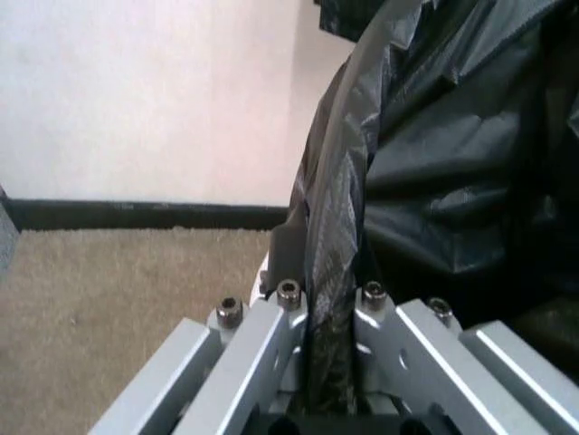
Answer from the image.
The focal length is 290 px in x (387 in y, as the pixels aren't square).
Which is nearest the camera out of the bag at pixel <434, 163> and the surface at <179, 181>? Closer: the bag at pixel <434, 163>
